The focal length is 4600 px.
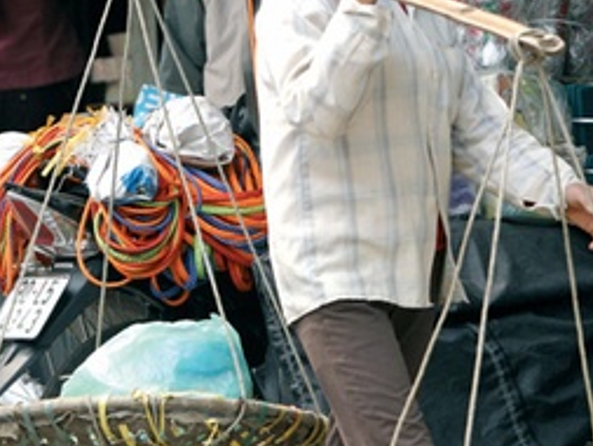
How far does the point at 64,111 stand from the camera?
1737 centimetres

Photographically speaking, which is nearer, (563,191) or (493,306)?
(563,191)

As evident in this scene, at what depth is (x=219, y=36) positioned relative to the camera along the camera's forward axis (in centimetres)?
1463

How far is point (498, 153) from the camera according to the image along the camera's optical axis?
368 inches

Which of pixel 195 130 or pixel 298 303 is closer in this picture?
pixel 298 303

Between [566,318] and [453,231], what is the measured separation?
1.15ft

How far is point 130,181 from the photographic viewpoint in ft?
38.7

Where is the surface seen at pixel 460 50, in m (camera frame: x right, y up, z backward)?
(0.35, 0.37, -9.95)

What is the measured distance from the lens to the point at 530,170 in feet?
31.7

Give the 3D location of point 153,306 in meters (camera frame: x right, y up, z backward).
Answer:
(-0.38, -0.22, -12.27)

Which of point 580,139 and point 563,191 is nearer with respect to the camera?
point 563,191

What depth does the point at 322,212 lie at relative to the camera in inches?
377

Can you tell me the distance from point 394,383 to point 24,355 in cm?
271

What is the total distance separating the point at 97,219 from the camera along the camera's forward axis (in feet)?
39.2

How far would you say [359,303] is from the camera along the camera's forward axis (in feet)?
31.4

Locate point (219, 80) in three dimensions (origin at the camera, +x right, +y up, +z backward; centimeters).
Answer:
(-24, 45, -1455)

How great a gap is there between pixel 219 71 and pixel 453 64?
4788 millimetres

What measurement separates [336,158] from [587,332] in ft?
6.42

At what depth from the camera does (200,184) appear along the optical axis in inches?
469

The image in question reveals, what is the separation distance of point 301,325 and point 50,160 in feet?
8.72

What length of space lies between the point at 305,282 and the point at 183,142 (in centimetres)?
242
